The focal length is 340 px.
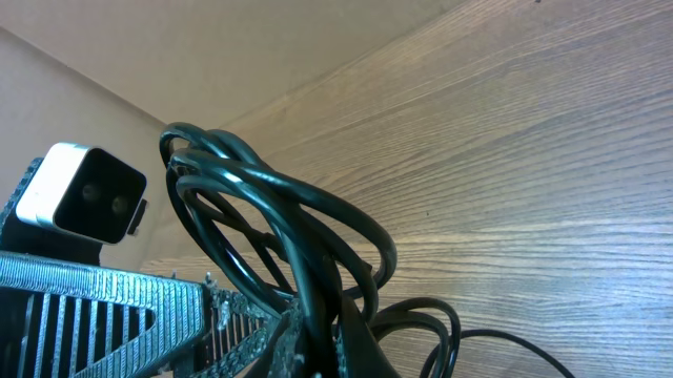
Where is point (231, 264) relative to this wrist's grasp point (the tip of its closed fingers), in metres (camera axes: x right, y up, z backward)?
(-0.039, 0.005, -0.037)

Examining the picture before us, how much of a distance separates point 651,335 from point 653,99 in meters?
0.210

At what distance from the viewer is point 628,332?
26.2 cm

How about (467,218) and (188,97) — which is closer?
(467,218)

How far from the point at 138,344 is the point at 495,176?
37.6cm

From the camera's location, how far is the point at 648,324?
0.843 ft

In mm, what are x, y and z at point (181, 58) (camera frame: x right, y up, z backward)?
(-329, 279, -733)

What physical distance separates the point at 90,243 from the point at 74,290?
8.5 cm

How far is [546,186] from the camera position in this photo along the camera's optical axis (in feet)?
1.126

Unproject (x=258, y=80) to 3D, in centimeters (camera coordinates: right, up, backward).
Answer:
(-16.9, 23.9, -76.2)

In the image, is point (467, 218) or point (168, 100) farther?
point (168, 100)

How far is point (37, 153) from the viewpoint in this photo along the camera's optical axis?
2.676 feet

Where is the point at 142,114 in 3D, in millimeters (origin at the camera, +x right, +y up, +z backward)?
(-569, 215, -1010)

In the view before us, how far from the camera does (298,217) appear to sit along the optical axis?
82 millimetres

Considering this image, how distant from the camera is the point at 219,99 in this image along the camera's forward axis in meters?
0.845

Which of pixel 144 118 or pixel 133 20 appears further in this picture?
pixel 144 118

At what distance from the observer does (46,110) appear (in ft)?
2.759

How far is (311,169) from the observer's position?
607mm

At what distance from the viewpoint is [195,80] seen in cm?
79.2

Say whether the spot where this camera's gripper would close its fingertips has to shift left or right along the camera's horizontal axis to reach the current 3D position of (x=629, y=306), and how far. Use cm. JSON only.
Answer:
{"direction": "right", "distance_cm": 23.4}

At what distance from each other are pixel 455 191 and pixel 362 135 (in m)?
0.200

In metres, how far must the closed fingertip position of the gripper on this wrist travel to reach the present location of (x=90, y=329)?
0.072

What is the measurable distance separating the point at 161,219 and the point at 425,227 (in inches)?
32.27

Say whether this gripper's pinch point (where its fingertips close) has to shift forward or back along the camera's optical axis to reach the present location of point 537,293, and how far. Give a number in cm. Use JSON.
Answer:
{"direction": "forward", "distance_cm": 21.6}

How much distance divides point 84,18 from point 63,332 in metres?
0.807

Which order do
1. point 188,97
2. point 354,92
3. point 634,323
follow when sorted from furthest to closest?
1. point 188,97
2. point 354,92
3. point 634,323

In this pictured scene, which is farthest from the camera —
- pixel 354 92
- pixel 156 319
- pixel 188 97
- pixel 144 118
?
pixel 144 118
